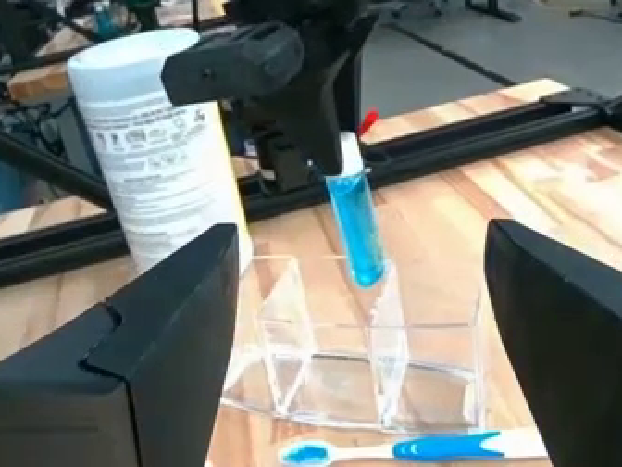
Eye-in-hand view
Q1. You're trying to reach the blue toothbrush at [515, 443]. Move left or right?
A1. right

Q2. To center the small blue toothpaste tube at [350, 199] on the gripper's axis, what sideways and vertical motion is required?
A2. 0.008 m right / 0.089 m down

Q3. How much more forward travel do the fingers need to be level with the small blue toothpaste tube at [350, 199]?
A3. approx. 0.210 m

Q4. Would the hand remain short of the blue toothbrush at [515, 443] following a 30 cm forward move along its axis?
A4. no

